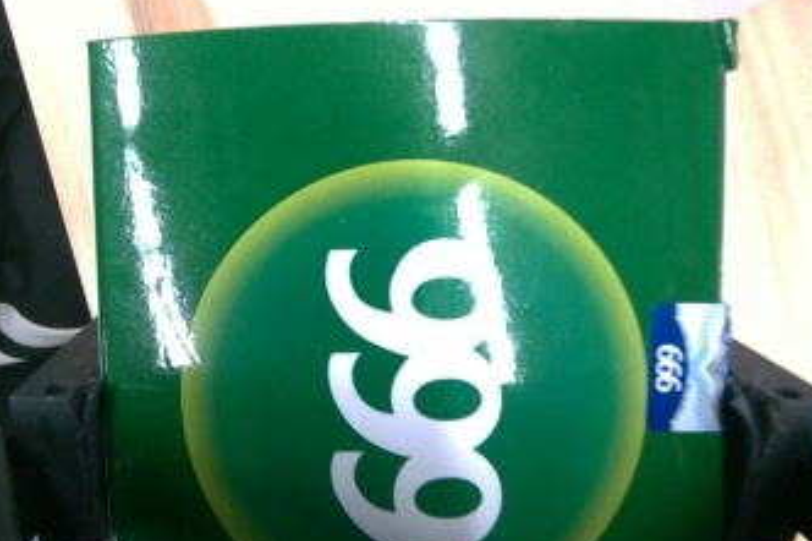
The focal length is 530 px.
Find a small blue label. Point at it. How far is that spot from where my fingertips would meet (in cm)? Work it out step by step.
Where the fingertips would meet: at (380, 322), depth ≈ 11.2 cm
Small blue label: at (690, 324), depth ≈ 6.5 cm
Forward = object depth − fingertip depth = 6.5 − 11.2 = -4.7 cm
Right of the fingertips ≈ 3.5 cm
Down from the fingertips ≈ -0.3 cm
Straight-line distance = √(forward² + right² + down²) = √((-4.7)² + 3.5² + (-0.3)²) = 5.9 cm
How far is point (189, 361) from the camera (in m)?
0.066
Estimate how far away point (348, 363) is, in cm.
6.5
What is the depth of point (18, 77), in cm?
24.2
